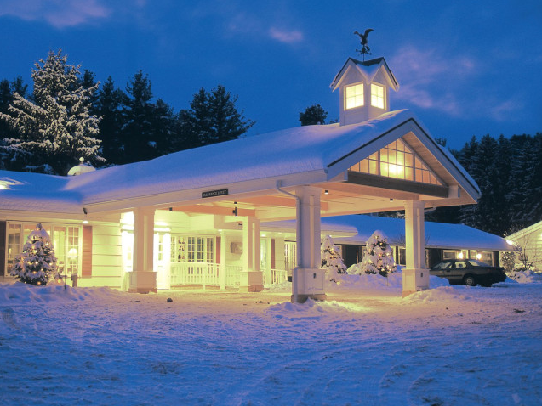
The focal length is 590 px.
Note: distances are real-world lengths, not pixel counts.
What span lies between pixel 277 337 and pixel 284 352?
5.22 ft

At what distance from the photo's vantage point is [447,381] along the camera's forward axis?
7.41 meters

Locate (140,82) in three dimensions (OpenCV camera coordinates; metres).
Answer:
(-11.60, -10.73, 52.31)

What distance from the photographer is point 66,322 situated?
1254cm

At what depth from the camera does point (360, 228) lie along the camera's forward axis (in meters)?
39.9

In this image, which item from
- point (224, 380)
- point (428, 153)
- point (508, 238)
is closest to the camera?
point (224, 380)

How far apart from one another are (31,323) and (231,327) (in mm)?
4195

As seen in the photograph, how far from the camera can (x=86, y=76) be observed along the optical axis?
5223 centimetres

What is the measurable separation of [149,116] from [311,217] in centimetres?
3911

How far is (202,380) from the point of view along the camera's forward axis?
758 centimetres

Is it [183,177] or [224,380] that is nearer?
[224,380]

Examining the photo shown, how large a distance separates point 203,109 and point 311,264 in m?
39.6

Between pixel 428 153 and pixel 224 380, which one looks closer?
pixel 224 380

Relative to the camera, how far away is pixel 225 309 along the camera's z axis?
15711mm

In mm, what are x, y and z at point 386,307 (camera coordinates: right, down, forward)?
(3248, 2927, 16580)

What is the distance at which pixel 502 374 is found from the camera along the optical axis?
767 centimetres

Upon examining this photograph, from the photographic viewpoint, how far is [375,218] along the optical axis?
4496cm

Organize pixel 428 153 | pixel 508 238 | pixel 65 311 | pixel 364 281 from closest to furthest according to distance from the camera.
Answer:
pixel 65 311 → pixel 428 153 → pixel 364 281 → pixel 508 238

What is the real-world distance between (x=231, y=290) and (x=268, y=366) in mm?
17461

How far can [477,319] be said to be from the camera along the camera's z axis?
13.2 meters

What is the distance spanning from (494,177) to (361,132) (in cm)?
5623

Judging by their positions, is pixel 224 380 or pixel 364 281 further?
pixel 364 281

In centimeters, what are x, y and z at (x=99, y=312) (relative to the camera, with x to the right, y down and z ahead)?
(-418, 270, 1432)
